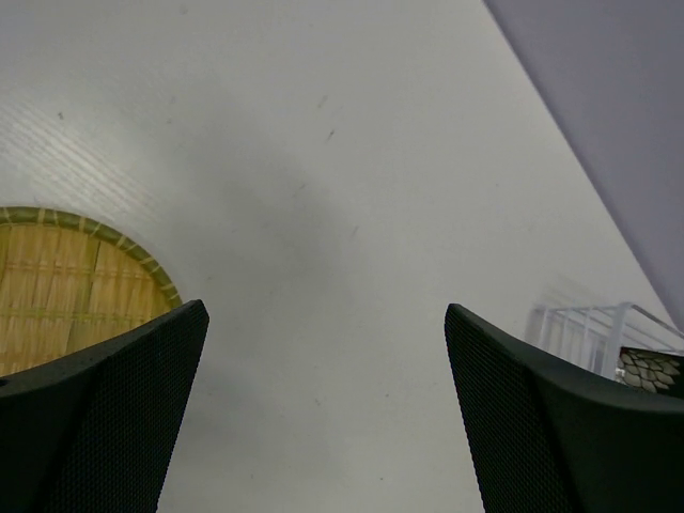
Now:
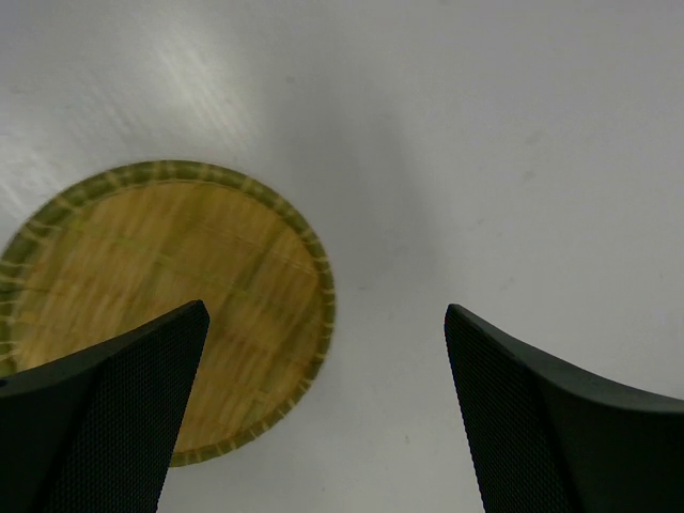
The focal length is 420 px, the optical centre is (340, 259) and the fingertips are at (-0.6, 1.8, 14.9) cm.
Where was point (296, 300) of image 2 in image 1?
[141, 305]
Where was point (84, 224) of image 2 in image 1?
out of view
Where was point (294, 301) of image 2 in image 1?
[139, 307]
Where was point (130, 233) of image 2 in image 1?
out of view
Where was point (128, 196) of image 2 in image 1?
out of view
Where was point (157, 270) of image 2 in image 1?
out of view
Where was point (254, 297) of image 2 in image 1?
[98, 316]
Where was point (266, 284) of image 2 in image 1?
[105, 302]
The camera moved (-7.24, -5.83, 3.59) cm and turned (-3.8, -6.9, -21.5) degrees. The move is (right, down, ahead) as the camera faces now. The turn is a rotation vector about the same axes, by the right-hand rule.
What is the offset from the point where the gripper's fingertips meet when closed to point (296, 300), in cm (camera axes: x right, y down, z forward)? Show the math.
Same point in image 1: (141, 305)
Lens distortion: small
With the camera's turn undone = (141, 305) rotated by (3.8, 6.9, 21.5) degrees = (201, 213)
Shift in x = 201 - 296 = -95 px
Pixels from centre = 201 - 340 = -139 px
Depth = (focal length * move right - pixels from centre * move ahead) / shift = (420 * (-7.24) - (-139) * 3.59) / (-95) = (-3040.8 - (-499.01)) / (-95) = -2541.79 / (-95) = 26.8 cm
Right of the camera = (x - centre x) * depth / focal length = (296 - 340) * 26.8 / 420 = -2.8 cm
Down from the camera = (y - centre y) * depth / focal length = (300 - 259) * 26.8 / 420 = 2.6 cm
Offset = (right, down, depth) - fingertips = (-2.8, 2.6, 26.8) - (-0.6, 1.8, 14.9) = (-2.2, 0.8, 11.9) cm
If I closed now, would that point be between the fingertips? no
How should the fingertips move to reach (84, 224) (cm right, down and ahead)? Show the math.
Same point in image 1: out of view, so can't triangulate
Estimated depth: about 21.1 cm
Right of the camera: about -13.0 cm
Down from the camera: about -1.7 cm
Offset = (right, down, depth) - fingertips = (-13.0, -1.7, 21.1) - (-0.6, 1.8, 14.9) = (-12.4, -3.5, 6.2) cm
If I closed now, would that point be between the fingertips? no
